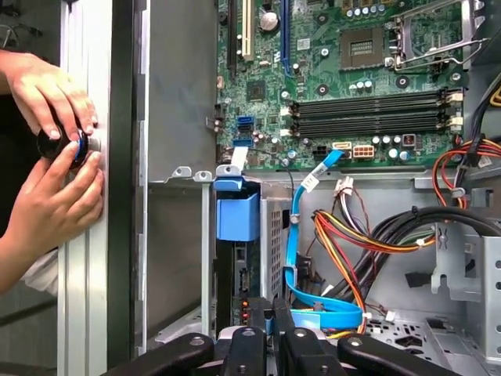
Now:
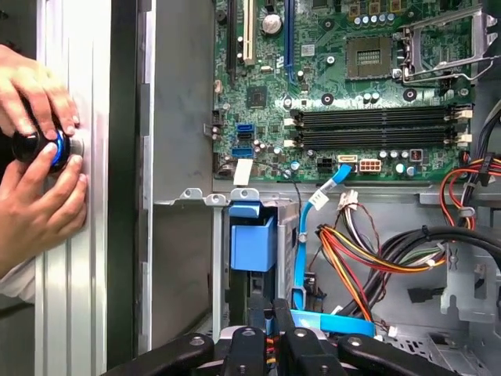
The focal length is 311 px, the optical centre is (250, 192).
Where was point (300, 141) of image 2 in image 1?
[296, 130]
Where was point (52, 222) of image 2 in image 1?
[71, 213]
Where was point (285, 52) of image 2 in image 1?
[281, 46]
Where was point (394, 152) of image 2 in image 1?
[386, 137]
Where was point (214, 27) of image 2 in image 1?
[216, 27]
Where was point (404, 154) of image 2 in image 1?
[396, 139]
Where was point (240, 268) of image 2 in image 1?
[225, 238]
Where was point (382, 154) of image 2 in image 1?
[375, 140]
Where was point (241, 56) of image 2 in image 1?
[240, 52]
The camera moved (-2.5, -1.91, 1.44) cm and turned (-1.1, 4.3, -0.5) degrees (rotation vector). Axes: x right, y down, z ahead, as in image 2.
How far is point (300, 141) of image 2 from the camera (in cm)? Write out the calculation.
Same point in image 1: (296, 130)
Lens distortion: small
Corrected for the turn = (296, 130) rotated by (1.1, -4.3, 0.5) degrees = (273, 125)
Disparity in x = 273 − 300 = -27 px
Pixels from centre = 273 − 250 = 23 px
Depth = (focal length × move right − pixels from centre × move ahead) / disparity = (311 × (-2.5) − 23 × 1.44) / (-27) = (-777.5 − 33.12) / (-27) = -810.62 / (-27) = 30.0 cm
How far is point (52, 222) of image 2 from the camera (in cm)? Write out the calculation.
Same point in image 1: (71, 213)
Lens distortion: small
Corrected for the turn = (71, 213) rotated by (1.1, -4.3, 0.5) degrees = (39, 206)
Disparity in y = 206 − 222 = -16 px
Pixels from centre = 206 − 192 = 14 px
Depth = (focal length × move down − pixels from centre × move ahead) / disparity = (311 × (-1.91) − 14 × 1.44) / (-16) = (-594.01 − 20.16) / (-16) = -614.17 / (-16) = 38.4 cm
